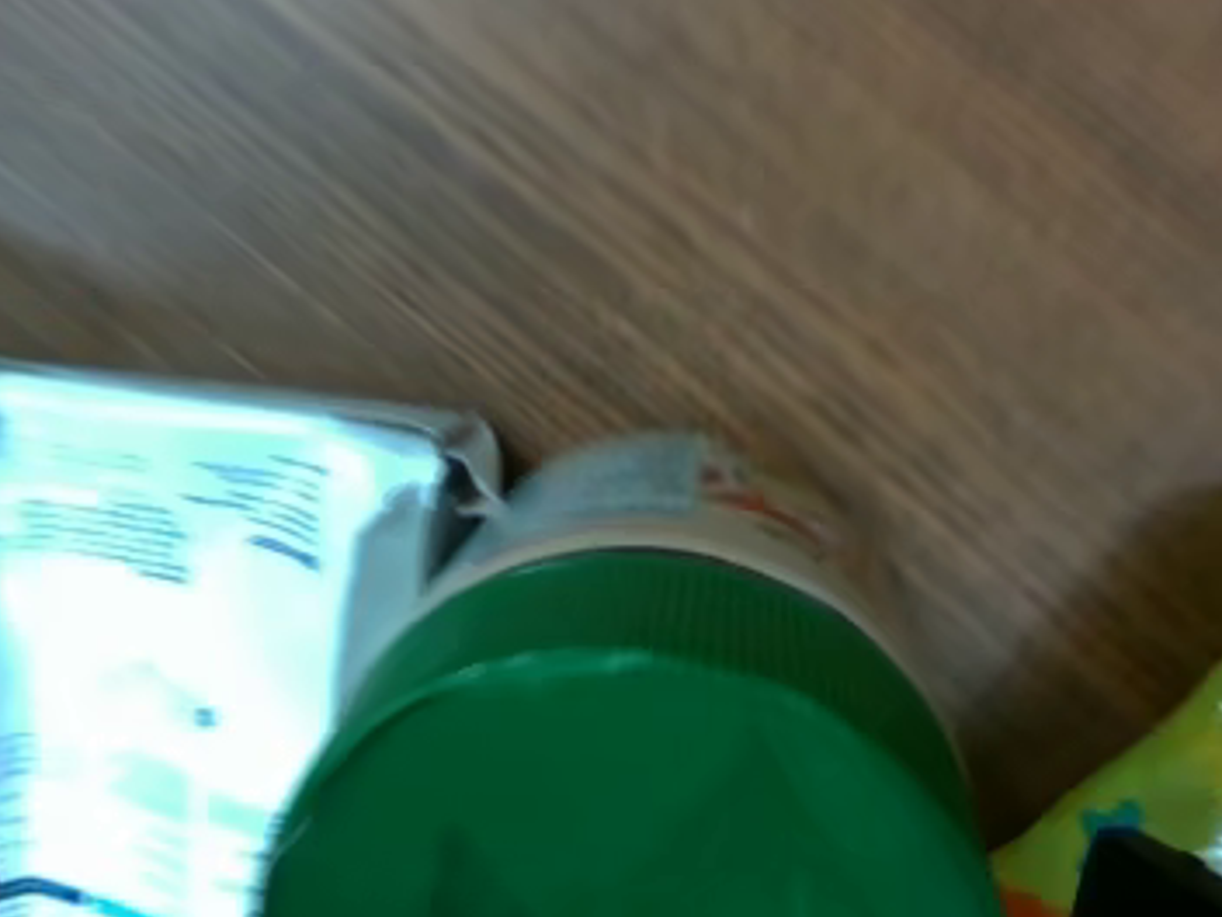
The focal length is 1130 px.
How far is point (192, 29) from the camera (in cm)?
16.8
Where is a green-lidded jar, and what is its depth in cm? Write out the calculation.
Position in the image: (630, 887)
Opposite edges: (317, 764), (956, 764)
Apparent span = 956 − 317 = 639 px
Actual span ≈ 5.4 cm
Distance from the camera = focal length × actual span / apparent span = 1130 × 5.4 / 639 = 9.5 cm
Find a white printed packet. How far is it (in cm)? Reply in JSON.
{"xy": [189, 536], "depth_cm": 15.6}
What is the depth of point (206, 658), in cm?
16.2
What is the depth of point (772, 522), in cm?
12.5
